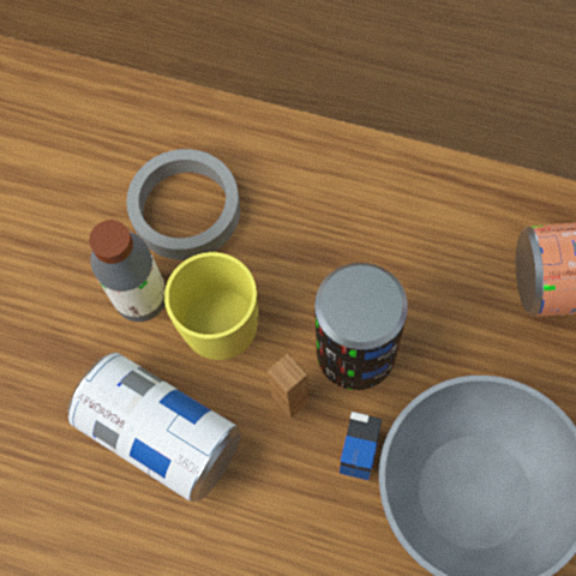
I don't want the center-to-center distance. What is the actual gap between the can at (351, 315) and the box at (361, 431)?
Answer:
2.9 cm
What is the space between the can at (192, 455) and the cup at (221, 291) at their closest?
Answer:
3.6 cm
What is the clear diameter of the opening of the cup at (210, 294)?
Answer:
6.5 cm
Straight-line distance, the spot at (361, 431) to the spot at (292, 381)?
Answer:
6.7 cm
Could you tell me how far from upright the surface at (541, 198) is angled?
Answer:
90°
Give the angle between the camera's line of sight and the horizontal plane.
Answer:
69°
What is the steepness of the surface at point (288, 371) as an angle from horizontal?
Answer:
0°
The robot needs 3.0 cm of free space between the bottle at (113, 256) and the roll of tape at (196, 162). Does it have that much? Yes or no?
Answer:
no
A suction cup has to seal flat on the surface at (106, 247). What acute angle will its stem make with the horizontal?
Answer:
90°
